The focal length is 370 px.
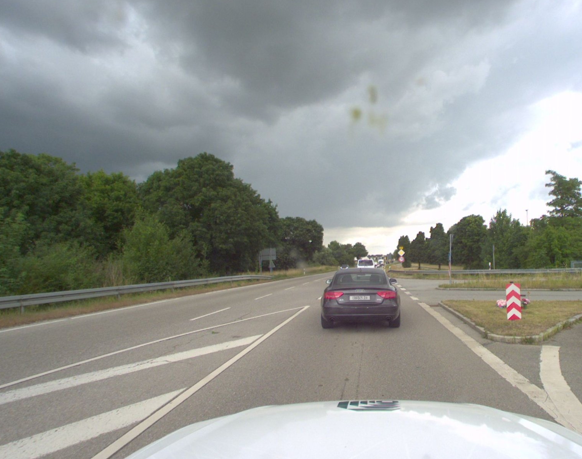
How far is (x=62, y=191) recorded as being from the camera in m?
31.3

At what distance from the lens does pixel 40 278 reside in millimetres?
14940

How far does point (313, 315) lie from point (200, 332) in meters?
3.36

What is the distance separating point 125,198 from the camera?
1602 inches

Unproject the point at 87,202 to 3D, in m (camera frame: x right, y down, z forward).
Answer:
(-18.07, -2.24, 38.92)

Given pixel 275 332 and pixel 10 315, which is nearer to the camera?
pixel 275 332

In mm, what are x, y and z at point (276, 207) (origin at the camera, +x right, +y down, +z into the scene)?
(-1496, -2768, 50788)

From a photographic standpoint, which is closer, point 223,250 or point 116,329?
point 116,329

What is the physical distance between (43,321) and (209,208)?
27.5 m

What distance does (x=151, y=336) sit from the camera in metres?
8.61

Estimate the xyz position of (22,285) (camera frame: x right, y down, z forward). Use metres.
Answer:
(-8.73, 1.95, 14.37)

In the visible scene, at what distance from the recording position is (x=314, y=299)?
15.8 meters

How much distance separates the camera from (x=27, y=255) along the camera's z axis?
49.1 feet

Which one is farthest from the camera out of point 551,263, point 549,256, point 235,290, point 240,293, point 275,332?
point 551,263

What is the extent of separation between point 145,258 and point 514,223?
43680 mm

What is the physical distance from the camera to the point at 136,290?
56.1 ft

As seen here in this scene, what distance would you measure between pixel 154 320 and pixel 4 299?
594 cm

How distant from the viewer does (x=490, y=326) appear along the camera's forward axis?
6.95 meters

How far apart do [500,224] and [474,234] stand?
6.70 metres

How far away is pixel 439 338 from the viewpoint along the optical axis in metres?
6.77

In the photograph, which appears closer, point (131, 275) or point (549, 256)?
point (131, 275)

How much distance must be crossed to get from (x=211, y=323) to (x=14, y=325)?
4923 millimetres

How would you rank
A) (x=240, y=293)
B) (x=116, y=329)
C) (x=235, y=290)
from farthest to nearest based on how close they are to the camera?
(x=235, y=290) → (x=240, y=293) → (x=116, y=329)
